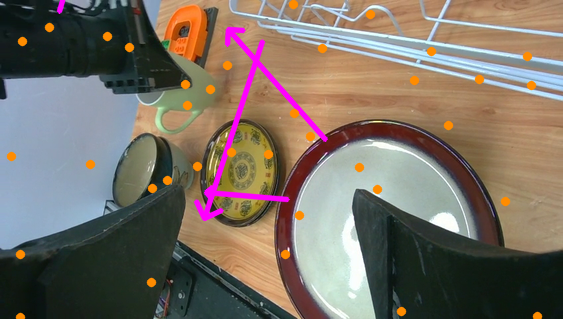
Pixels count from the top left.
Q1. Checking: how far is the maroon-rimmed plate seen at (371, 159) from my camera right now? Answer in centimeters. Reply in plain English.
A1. From where the picture was taken, the maroon-rimmed plate seen at (371, 159) is about 26.1 cm away.

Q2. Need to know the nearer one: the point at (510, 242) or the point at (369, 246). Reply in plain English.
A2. In this photo, of the point at (510, 242) and the point at (369, 246), the one closer to the camera is the point at (369, 246).

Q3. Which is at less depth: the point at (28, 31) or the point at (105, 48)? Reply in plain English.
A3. The nearer to the camera, of the point at (28, 31) and the point at (105, 48), is the point at (28, 31).

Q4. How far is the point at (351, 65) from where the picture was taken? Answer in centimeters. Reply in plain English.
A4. Seen from the camera, the point at (351, 65) lies at a depth of 33.7 cm.

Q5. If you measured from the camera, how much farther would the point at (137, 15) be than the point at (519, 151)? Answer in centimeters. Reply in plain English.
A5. Relative to the point at (519, 151), the point at (137, 15) is further back by 6.3 cm.

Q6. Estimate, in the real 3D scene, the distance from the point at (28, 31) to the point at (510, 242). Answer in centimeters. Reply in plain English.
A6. The distance of the point at (28, 31) from the point at (510, 242) is about 42.1 cm.

